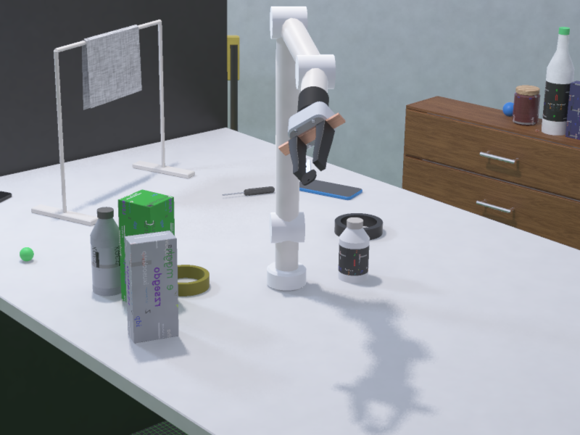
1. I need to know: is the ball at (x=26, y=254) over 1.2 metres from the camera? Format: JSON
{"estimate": true}
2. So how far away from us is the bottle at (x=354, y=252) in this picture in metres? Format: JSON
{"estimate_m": 2.20}
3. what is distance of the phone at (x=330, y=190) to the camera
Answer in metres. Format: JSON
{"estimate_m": 2.70}
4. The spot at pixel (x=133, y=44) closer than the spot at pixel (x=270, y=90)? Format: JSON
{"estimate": true}
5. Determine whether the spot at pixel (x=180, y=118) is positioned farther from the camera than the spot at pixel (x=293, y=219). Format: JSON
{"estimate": true}
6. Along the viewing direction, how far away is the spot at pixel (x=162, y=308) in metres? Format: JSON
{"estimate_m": 1.97}
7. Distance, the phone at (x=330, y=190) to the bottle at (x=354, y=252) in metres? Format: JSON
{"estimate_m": 0.52}
